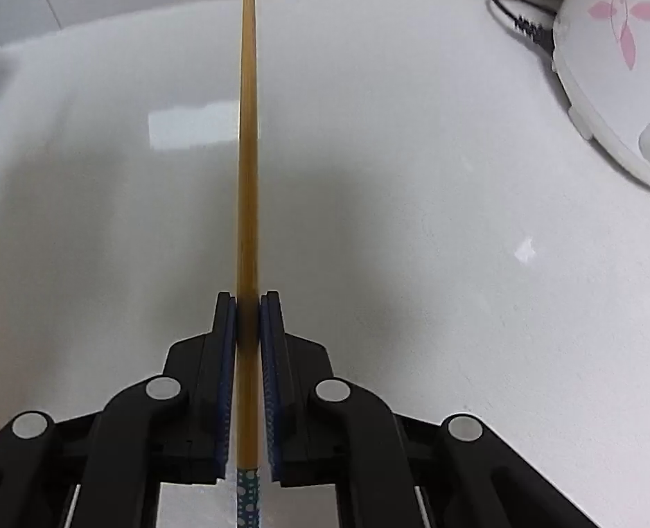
the depth at point (23, 122)? No need to be exact.
29 cm

the depth at point (415, 58)? No need to be exact.
34 cm

the depth at point (531, 210)? No need to be exact.
29 cm

the depth at point (588, 271)? No need to be exact.
28 cm

